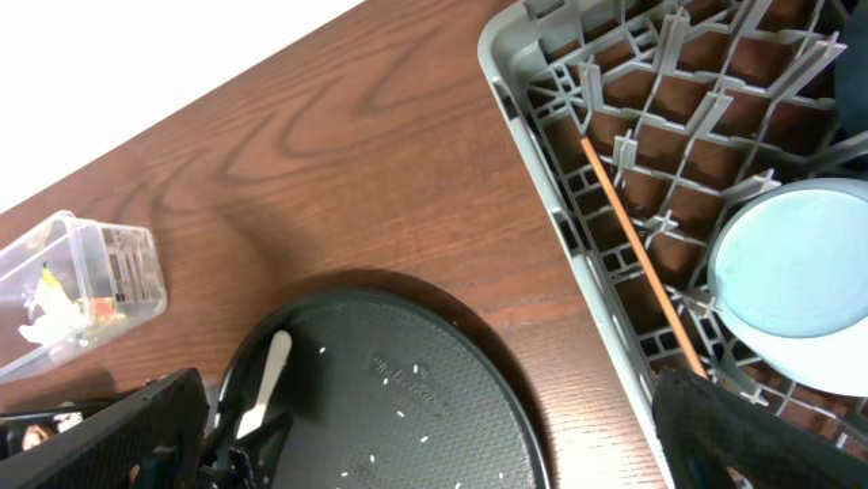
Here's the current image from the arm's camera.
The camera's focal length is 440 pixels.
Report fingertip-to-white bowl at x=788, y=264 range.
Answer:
0.233 meters
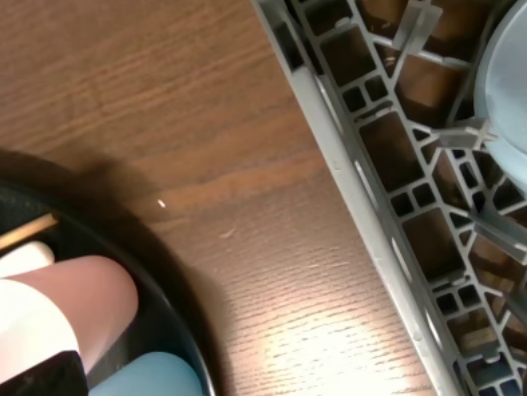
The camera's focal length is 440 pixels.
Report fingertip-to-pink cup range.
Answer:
0.189 meters
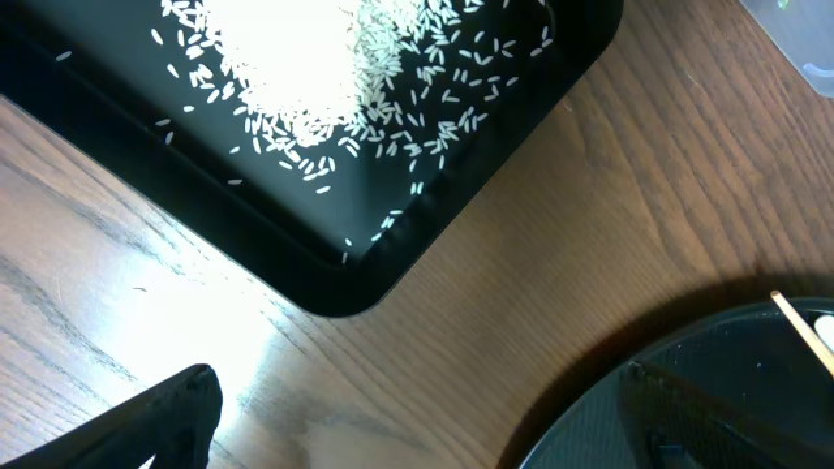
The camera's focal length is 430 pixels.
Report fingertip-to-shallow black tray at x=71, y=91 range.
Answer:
0.187 meters
